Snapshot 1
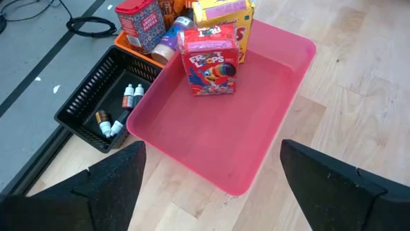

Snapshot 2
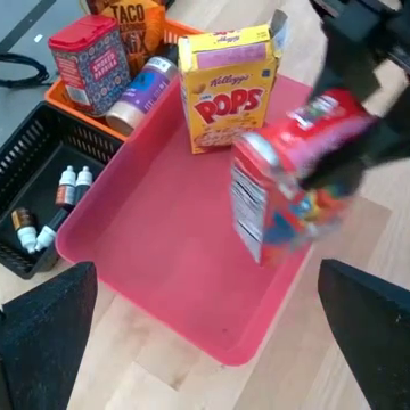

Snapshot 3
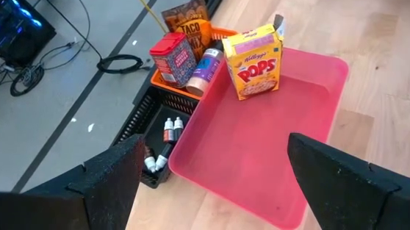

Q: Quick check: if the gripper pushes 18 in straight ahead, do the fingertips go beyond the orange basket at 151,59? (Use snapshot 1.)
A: Yep
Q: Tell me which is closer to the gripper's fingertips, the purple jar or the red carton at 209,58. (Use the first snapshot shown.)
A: The red carton
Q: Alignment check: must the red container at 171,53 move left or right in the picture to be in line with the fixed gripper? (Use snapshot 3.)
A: Right
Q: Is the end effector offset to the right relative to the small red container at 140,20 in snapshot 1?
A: Yep
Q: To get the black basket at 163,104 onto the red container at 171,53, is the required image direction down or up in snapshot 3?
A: Up
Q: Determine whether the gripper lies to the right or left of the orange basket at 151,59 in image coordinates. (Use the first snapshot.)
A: Right
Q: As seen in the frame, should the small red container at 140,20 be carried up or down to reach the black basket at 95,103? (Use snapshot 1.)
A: Down
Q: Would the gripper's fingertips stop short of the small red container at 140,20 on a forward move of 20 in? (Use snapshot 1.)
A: Nope
